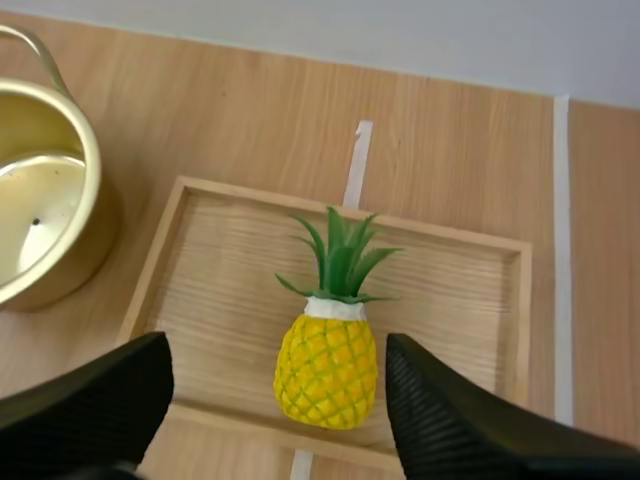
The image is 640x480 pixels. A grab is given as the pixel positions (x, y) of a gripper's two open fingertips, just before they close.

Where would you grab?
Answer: [[276, 313], [390, 330]]

